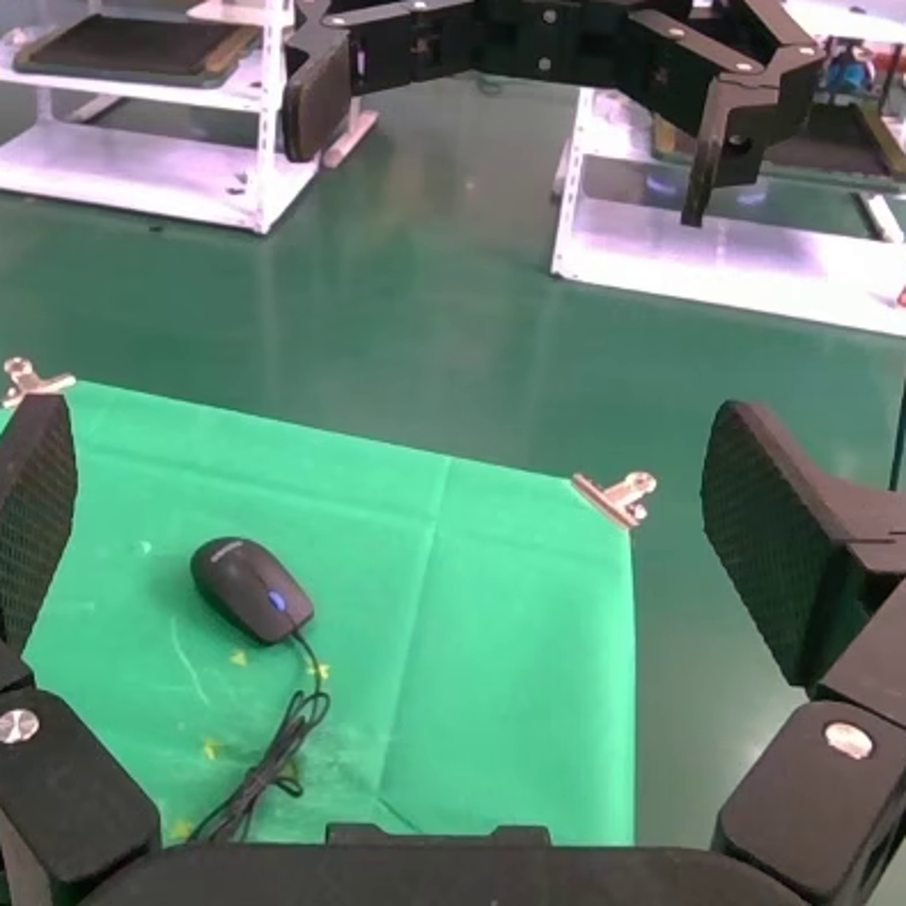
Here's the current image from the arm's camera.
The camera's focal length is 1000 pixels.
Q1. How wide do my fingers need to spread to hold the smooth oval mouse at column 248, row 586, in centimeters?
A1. 5.3

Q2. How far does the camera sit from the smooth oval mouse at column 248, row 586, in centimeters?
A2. 70.2

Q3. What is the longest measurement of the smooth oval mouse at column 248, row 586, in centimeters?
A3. 8.8

